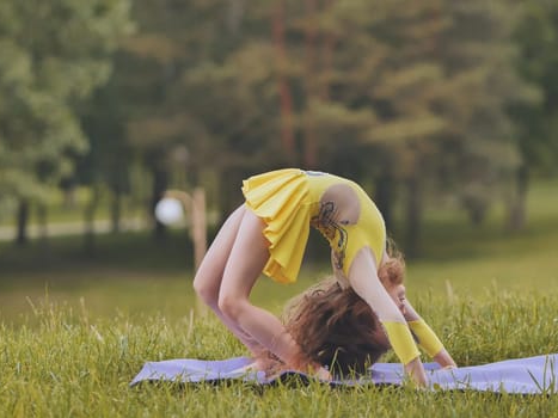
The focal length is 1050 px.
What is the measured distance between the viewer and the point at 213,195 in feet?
134

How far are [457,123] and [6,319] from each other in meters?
28.8

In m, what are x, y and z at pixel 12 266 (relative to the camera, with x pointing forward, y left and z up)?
(37.75, 9.55, -2.08)

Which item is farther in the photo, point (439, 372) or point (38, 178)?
point (38, 178)

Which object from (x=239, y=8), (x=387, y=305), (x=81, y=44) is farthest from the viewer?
(x=239, y=8)

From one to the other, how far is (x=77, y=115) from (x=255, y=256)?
106 ft

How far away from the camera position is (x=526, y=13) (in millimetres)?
40721

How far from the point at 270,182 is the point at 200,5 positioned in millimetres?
28918

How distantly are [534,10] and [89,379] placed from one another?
130 ft

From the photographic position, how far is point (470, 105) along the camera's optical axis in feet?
109

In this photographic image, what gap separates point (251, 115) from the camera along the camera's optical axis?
32135 mm

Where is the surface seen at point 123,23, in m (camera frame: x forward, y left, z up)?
(28.78, 4.25, 5.08)

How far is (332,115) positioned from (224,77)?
11.5 ft

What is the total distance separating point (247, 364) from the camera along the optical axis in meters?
4.99

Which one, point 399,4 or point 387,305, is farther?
point 399,4

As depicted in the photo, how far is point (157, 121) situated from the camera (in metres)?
33.2

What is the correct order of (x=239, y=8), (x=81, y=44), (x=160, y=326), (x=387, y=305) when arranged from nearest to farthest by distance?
(x=387, y=305) < (x=160, y=326) < (x=81, y=44) < (x=239, y=8)

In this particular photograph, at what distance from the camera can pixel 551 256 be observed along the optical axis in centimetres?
3890

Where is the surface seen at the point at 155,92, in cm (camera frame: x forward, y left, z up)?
(3645, 426, 404)

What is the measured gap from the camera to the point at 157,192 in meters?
40.5

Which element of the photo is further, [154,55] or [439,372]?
[154,55]

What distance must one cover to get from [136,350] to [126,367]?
203 mm

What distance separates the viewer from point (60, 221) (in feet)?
217
